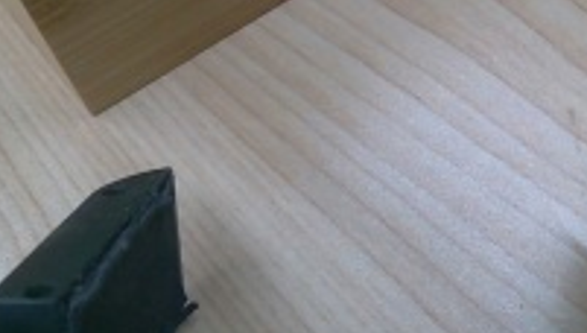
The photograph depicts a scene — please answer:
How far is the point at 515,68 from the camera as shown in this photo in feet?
0.401

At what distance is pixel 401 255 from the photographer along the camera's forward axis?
0.345ft

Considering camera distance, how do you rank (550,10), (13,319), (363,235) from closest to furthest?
(13,319) < (363,235) < (550,10)

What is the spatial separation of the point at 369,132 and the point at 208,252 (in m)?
0.036

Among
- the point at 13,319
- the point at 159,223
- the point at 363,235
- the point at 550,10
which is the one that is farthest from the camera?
the point at 550,10

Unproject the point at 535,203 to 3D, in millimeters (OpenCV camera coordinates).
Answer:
(43, 6, 108)

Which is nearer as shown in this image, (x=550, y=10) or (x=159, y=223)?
(x=159, y=223)

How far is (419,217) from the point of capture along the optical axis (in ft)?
0.355

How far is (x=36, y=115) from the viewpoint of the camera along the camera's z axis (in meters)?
0.125

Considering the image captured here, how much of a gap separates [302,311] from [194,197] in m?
0.028

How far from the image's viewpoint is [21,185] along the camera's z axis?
0.117 metres

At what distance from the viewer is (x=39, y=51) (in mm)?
133

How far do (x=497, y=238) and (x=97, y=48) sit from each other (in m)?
0.076

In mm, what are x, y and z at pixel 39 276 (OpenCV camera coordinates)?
(-25, 11, 66)

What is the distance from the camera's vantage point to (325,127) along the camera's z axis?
11.9cm

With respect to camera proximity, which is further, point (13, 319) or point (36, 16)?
point (36, 16)

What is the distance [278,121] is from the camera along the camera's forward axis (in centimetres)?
12.0

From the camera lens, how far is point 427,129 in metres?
0.117

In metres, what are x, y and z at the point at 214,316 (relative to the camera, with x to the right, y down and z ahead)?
(-0.012, 0.024, 0.103)

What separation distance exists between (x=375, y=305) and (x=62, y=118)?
0.068 meters

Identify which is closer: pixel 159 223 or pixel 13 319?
pixel 13 319

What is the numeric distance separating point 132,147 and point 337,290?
46 millimetres

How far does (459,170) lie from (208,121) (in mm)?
48
